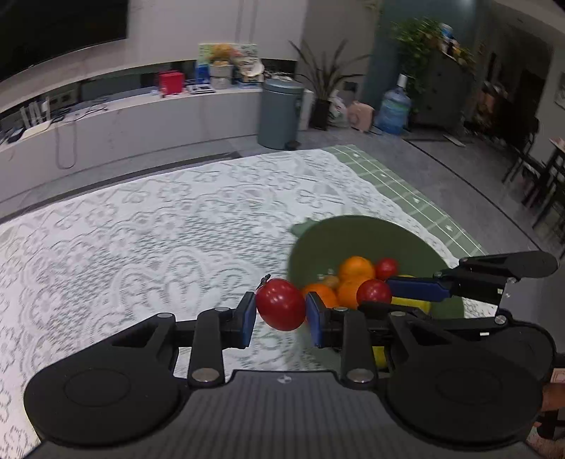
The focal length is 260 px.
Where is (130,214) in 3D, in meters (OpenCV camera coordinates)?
(-0.243, -0.034, 0.367)

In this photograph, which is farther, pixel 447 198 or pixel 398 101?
pixel 398 101

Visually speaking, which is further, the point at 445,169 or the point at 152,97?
the point at 445,169

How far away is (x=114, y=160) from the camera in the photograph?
121.4 cm

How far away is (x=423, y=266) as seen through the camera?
0.29 meters

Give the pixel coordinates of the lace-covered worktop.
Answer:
(141, 230)

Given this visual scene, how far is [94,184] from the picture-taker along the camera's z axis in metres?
1.06

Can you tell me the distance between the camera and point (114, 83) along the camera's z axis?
45.61 inches

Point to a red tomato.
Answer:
(280, 309)

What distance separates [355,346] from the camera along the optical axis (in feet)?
0.24

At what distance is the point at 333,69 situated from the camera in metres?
1.57

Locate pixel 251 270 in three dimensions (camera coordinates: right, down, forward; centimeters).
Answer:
(-4.0, 4.3, 32.7)

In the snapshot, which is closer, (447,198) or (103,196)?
(103,196)

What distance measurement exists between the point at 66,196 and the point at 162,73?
90.3 cm

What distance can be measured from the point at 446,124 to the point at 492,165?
76.3 cm

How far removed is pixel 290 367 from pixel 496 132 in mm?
5403

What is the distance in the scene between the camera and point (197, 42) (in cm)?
121.9

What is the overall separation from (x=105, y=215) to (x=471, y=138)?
443.1 cm

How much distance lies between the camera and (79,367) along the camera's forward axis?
5.0cm
